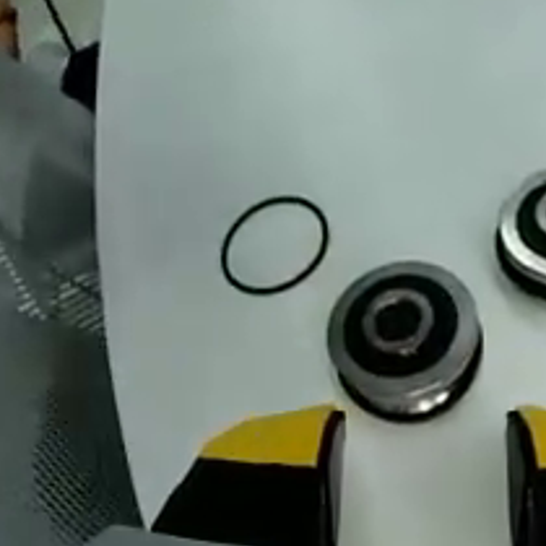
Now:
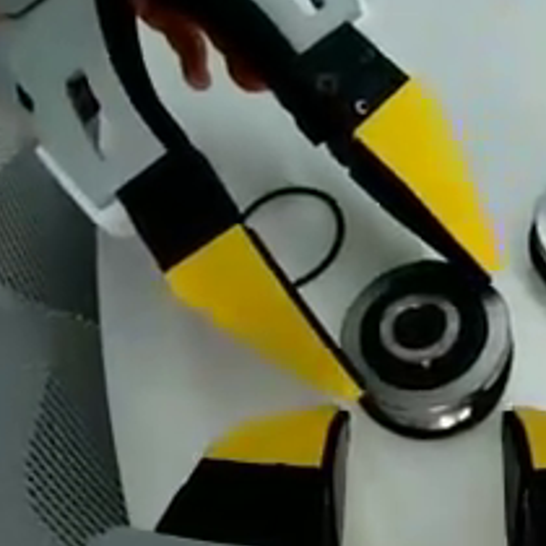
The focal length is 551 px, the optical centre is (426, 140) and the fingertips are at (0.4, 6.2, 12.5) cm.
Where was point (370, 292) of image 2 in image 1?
[353, 290]
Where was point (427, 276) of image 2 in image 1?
[405, 275]
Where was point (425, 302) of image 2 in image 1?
[402, 298]
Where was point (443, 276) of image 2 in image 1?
[419, 274]
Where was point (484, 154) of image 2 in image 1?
[455, 158]
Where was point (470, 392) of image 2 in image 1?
[446, 378]
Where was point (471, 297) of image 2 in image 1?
[443, 293]
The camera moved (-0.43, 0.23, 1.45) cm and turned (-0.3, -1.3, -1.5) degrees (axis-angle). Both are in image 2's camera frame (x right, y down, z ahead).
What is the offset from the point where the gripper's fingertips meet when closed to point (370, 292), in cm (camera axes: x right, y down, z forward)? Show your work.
In image 1: (353, 290)
Lens distortion: small
With the camera's turn undone = (353, 290) rotated by (0.3, 1.3, 1.5) degrees = (362, 285)
Parallax in x = 362 − 370 = -8 px, too small to triangulate
Depth by eye ≈ 13.8 cm
Right of the camera = (x − centre x) × depth / focal length = (370 − 426) × 13.8 / 551 = -1.4 cm
Down from the camera = (y − centre y) × depth / focal length = (292 − 140) × 13.8 / 551 = 3.8 cm
Offset = (right, down, depth) − fingertips = (-1.4, 3.8, 13.8) − (0.4, 6.2, 12.5) = (-1.8, -2.4, 1.3) cm
Between the fingers? no
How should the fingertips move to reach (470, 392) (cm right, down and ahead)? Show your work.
In image 1: (446, 378)
Lens distortion: too large to triangulate
Depth by eye ≈ 11.6 cm
Right of the camera ≈ 1.0 cm
Down from the camera ≈ 5.7 cm
Offset = (right, down, depth) − fingertips = (1.0, 5.7, 11.6) − (0.4, 6.2, 12.5) = (0.6, -0.5, -0.9) cm
Between the fingers? yes
